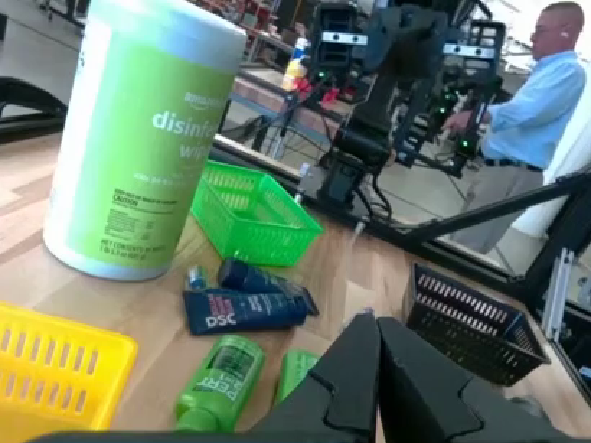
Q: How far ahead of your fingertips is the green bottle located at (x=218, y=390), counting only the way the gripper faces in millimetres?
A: about 153 mm
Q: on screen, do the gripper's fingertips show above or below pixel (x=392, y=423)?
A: above
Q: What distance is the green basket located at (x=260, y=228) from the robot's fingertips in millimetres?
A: about 388 mm
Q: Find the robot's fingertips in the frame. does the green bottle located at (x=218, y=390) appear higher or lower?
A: lower
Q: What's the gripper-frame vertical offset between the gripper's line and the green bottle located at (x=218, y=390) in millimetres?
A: down by 120 mm
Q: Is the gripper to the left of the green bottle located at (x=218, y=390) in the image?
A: no
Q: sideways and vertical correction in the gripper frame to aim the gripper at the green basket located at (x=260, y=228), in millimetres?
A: left by 85 mm and down by 75 mm
